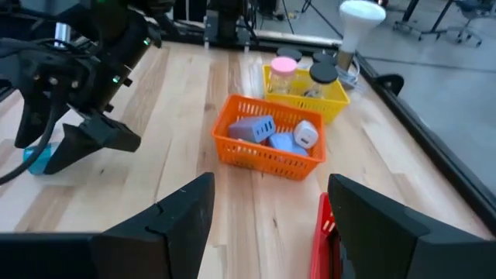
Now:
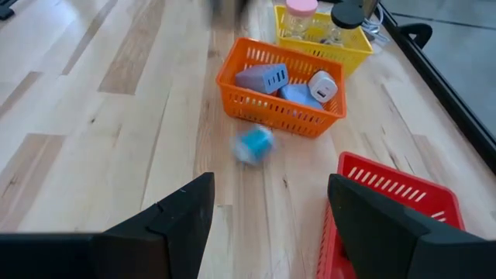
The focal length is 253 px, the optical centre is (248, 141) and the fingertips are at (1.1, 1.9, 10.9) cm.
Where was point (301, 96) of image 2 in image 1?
[287, 143]
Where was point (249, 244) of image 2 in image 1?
out of view
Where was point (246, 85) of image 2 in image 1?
[237, 135]
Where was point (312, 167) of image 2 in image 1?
[299, 207]
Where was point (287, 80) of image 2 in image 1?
[274, 129]
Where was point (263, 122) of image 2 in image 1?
[254, 167]
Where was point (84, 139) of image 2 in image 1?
[94, 188]
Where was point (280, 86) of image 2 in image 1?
[268, 135]
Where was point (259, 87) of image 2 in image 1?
[249, 137]
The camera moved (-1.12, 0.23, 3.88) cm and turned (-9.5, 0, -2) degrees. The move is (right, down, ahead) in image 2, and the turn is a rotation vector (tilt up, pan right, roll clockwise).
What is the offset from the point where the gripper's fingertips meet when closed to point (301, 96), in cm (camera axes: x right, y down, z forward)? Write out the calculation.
In image 1: (287, 143)
Lens distortion: small
With the camera's turn undone = (287, 143) rotated by (9.5, 0, 2) degrees = (288, 102)
Parallax in x = 288 - 301 = -13 px
Pixels from centre = 288 - 248 = 40 px
Depth = (focal length * move right - pixels from centre * move ahead) / parallax = (253 * (-1.12) - 40 * 3.88) / (-13) = (-283.36 - 155.2) / (-13) = -438.56 / (-13) = 33.7 cm
Right of the camera = (x - centre x) * depth / focal length = (301 - 248) * 33.7 / 253 = 7.1 cm
Down from the camera = (y - centre y) * depth / focal length = (96 - 141) * 33.7 / 253 = -6.0 cm
From the fingertips = (right, down, depth) - fingertips = (7.1, -6.0, 33.7) - (1.1, 1.9, 10.9) = (6.0, -7.9, 22.8) cm
Between the fingers? no
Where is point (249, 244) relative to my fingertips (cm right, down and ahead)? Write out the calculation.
In image 1: out of view, so can't triangulate
Depth by eye: about 23.4 cm
Right of the camera = (x - centre x) * depth / focal length = (249 - 248) * 23.4 / 253 = 0.1 cm
Down from the camera = (y - centre y) * depth / focal length = (244 - 141) * 23.4 / 253 = 9.5 cm
From the fingertips = (right, down, depth) - fingertips = (0.1, 9.5, 23.4) - (1.1, 1.9, 10.9) = (-1.0, 7.6, 12.5) cm
Between the fingers? no
